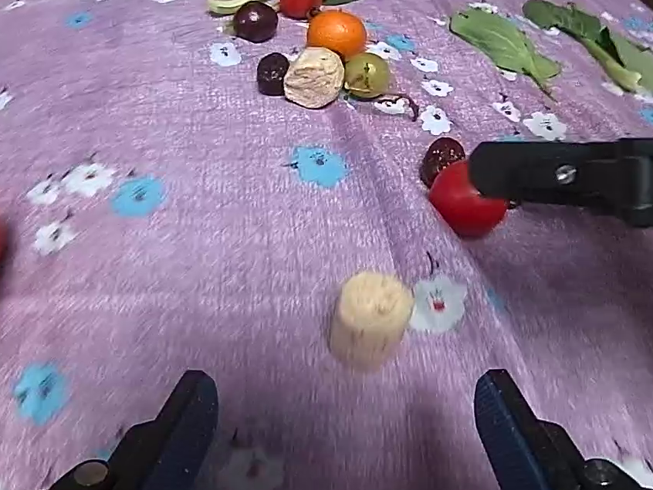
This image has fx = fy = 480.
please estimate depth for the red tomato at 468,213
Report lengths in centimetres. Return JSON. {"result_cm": 19.1}
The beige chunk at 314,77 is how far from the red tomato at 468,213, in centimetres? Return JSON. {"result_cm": 10.9}
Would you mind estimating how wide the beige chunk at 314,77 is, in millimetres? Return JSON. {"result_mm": 29}
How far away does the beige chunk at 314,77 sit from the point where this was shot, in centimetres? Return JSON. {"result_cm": 23.4}
